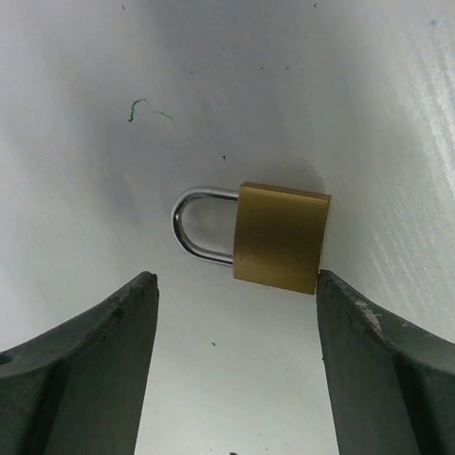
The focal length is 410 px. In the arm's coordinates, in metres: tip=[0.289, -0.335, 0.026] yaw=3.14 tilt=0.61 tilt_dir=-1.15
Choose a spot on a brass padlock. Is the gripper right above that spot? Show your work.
Brass padlock: pixel (281, 218)
Spot straight below the gripper: (237, 278)
Gap right in the picture: about 0.016 m
Gap up in the picture: about 0.025 m
Picture right, in the arm's axes = (cos(yaw), sin(yaw)) = (cos(3.14), sin(3.14)) = (-1.000, 0.002)
Picture up, in the arm's axes = (-sin(yaw), cos(yaw)) = (-0.002, -1.000)
Move = gap right * picture right + gap up * picture up = 0.016 * (-1.000, 0.002) + 0.025 * (-0.002, -1.000) = (-0.016, -0.025) m
Target = tip + move = (0.289, -0.335) + (-0.016, -0.025) = (0.273, -0.360) m
Distance to move = sqrt((-0.016)^2 + (-0.025)^2) = 0.030 m
Lined up (within 0.02 m)? 0.030 >= 0.02, so no
